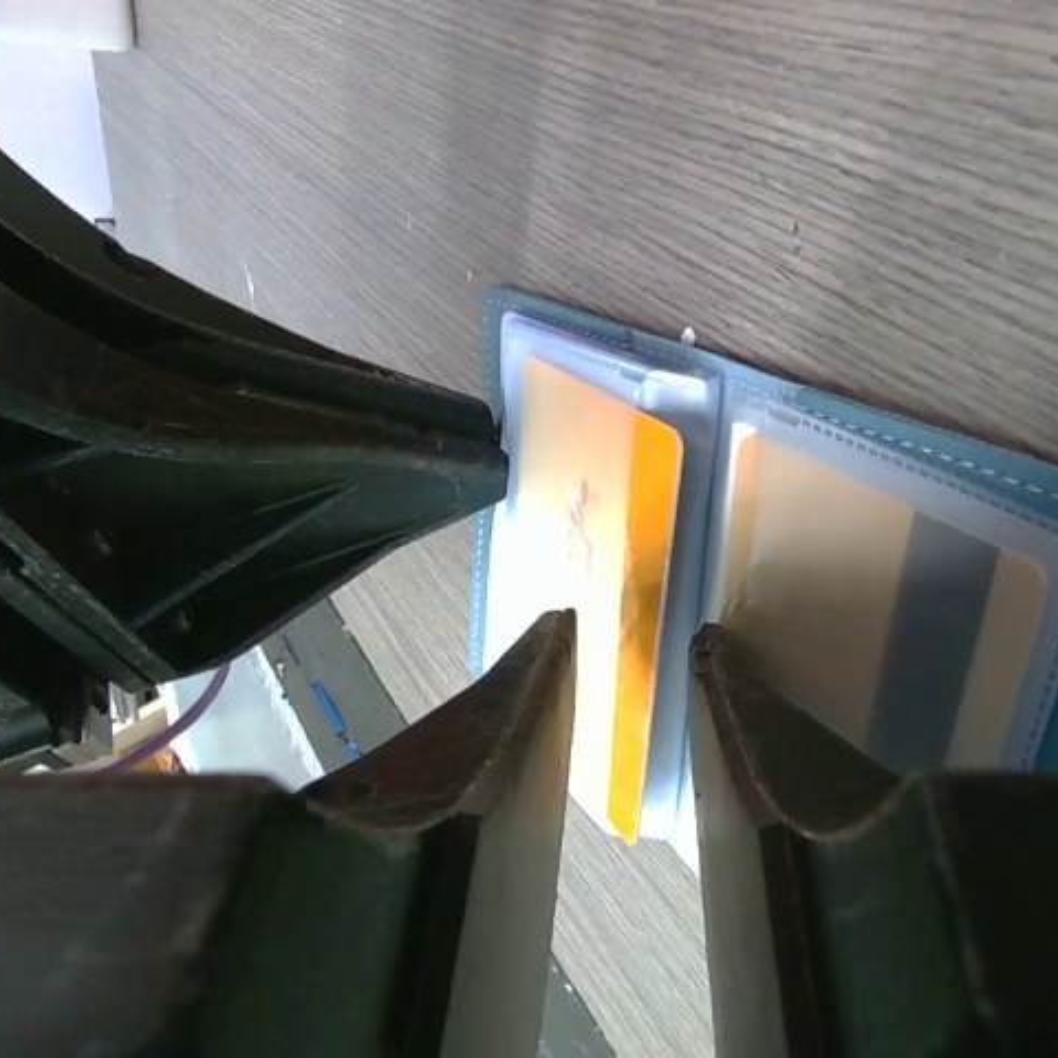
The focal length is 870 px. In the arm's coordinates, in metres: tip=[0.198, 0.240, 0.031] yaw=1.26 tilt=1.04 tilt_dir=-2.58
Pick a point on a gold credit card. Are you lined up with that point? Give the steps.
Gold credit card: at (594, 461)
Going straight down, the gripper lands at: (648, 626)
Gap right in the picture ≈ -0.015 m
Gap up in the picture ≈ 0.028 m
Picture right, in the arm's axes = (cos(yaw), sin(yaw)) = (cos(1.26), sin(1.26)) = (0.306, 0.952)
Picture up, in the arm's axes = (-sin(yaw), cos(yaw)) = (-0.952, 0.306)
Move = gap right × picture right + gap up × picture up = -0.015 × (0.306, 0.952) + 0.028 × (-0.952, 0.306) = (-0.031, -0.006) m
New position = tip + move = (0.198, 0.240) + (-0.031, -0.006) = (0.167, 0.234) m
Distance to move = √((-0.031)² + (-0.006)²) = 0.032 m
Lined up (within 0.02 m)? 0.032 ≥ 0.02, so no
